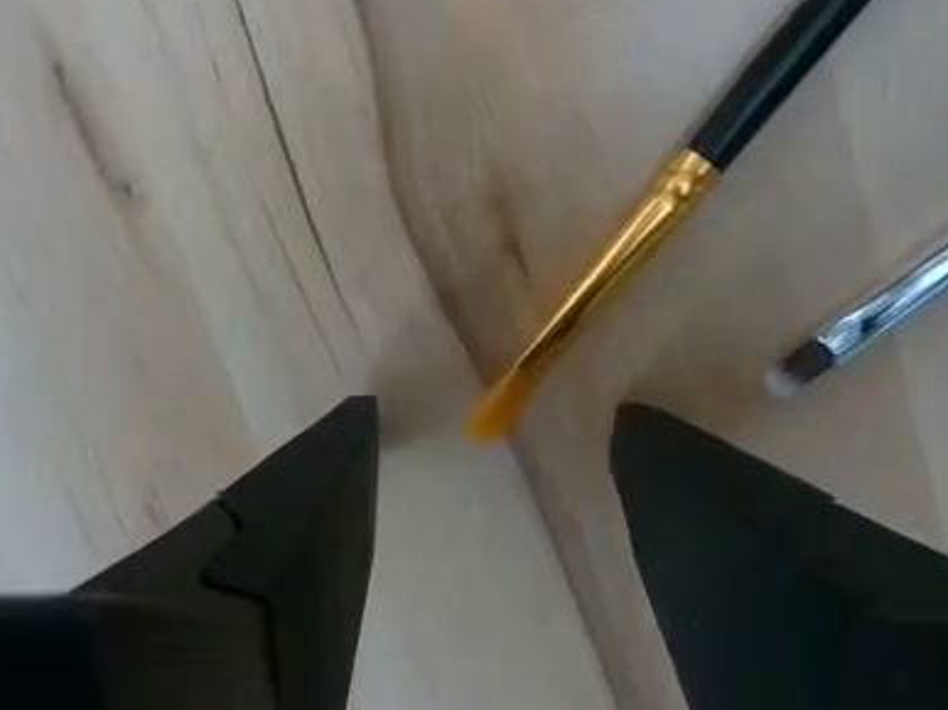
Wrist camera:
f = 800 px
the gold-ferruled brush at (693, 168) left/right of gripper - Right.
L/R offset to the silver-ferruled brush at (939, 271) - Right 2.1 inches.
